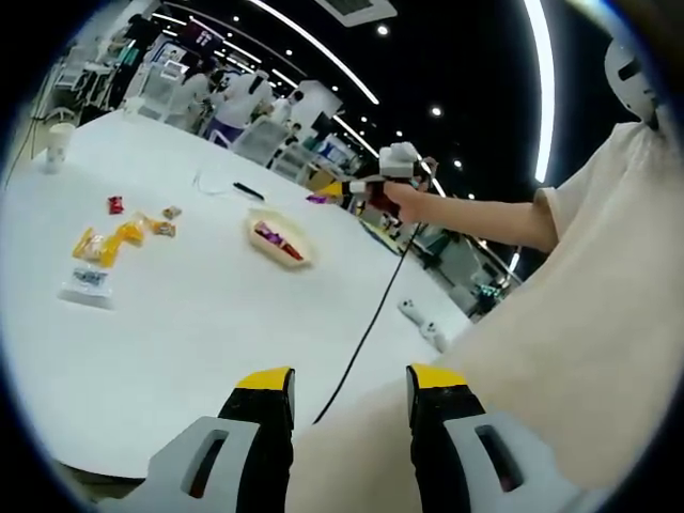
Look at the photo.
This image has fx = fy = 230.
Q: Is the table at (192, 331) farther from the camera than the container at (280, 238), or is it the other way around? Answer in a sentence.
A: Between the table at (192, 331) and the container at (280, 238), the one lying at greater depth is the container.
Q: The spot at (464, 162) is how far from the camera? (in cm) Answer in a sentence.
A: The camera is separated from the spot at (464, 162) by 384 cm.
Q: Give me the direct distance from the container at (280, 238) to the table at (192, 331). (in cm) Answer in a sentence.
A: The distance separating the container at (280, 238) and the table at (192, 331) is roughly 34 cm.
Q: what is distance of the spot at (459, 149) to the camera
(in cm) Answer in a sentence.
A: From the look of it, the spot at (459, 149) is 359 cm from the camera.
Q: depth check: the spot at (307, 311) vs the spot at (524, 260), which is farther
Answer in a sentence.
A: Of the spot at (307, 311) and the spot at (524, 260), the more remote from the camera is the spot at (524, 260).
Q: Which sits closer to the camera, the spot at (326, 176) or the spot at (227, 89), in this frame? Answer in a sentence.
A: Depth-wise, of the spot at (326, 176) and the spot at (227, 89), the nearer is the spot at (227, 89).
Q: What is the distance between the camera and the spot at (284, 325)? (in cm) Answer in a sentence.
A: The distance between the lens and the spot at (284, 325) is 35 cm.
